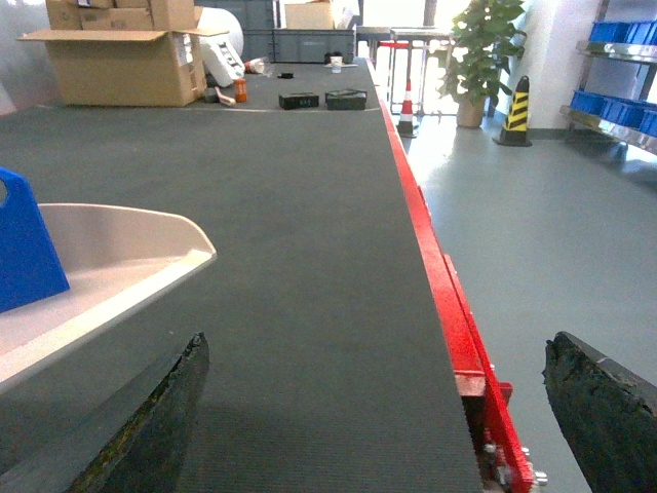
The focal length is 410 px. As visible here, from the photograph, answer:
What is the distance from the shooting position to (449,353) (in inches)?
15.73

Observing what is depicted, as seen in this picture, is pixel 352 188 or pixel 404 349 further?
pixel 352 188

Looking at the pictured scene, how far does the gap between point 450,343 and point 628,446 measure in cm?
35.6

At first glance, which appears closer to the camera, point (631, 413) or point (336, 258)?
point (631, 413)

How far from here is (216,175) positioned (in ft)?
2.862

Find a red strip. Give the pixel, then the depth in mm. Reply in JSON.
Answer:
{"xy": [436, 267], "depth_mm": 547}

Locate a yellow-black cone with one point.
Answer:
[516,107]

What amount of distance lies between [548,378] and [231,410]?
0.297 meters

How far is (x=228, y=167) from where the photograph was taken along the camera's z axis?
2.990ft

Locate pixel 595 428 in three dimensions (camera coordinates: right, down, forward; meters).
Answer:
(0.053, 0.035, 0.080)

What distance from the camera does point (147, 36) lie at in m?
1.342

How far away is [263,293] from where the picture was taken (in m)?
0.491

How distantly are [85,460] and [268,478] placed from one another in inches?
10.54

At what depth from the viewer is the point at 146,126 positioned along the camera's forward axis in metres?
1.233

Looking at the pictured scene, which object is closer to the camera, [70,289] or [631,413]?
[631,413]

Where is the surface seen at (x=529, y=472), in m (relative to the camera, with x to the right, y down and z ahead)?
(0.140, 0.157, 0.286)

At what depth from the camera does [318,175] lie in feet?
2.851

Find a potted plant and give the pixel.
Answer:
(484, 51)

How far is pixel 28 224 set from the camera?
26.1 cm

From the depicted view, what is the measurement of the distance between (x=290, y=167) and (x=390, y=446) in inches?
27.40
